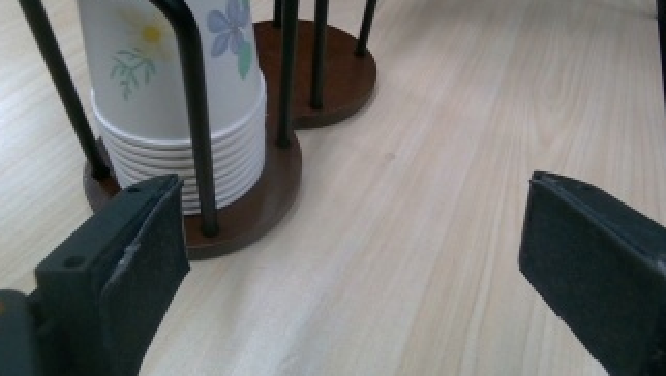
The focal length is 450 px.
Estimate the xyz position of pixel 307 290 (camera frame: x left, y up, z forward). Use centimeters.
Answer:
(1.1, -4.4, 19.6)

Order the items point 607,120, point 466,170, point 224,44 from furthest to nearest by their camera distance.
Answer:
point 607,120, point 466,170, point 224,44

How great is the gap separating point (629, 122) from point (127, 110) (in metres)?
0.304

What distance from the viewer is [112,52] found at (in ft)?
0.468

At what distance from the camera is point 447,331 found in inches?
7.54

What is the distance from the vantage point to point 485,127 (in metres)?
0.282

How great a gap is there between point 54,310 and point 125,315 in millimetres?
10

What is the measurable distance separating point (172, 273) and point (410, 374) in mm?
120

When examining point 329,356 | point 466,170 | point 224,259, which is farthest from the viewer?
point 466,170

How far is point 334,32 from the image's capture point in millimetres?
313

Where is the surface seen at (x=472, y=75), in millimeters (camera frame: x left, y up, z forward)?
(-98, 80, 318)

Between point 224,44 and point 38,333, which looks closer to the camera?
point 38,333

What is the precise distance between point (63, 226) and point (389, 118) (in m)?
0.187

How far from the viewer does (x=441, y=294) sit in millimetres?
203

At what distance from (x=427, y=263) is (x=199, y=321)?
0.104 meters

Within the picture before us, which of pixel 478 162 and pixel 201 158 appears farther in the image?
pixel 478 162

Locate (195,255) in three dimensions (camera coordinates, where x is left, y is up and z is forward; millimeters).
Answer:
(60, -29, 195)

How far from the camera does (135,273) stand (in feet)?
0.241

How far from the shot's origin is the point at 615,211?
0.262 feet

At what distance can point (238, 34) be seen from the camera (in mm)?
156

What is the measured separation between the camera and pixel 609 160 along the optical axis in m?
0.274

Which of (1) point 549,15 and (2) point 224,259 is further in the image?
(1) point 549,15

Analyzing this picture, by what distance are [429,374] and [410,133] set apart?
0.140 m
